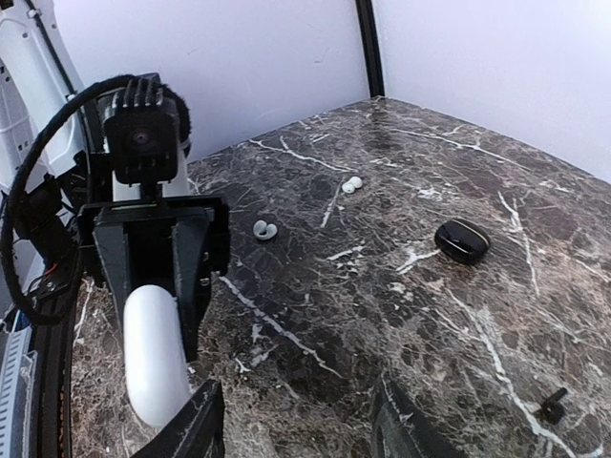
[INFO] depth at the point at (271, 31): 61.7 centimetres
[INFO] the point at (338, 279) observed depth: 30.5 centimetres
[INFO] the point at (362, 114) or the point at (256, 352) nearer camera: the point at (256, 352)
[INFO] farthest of the point at (87, 410) and the point at (559, 62): the point at (559, 62)
[INFO] the point at (437, 216) depth estimate: 34.5 centimetres
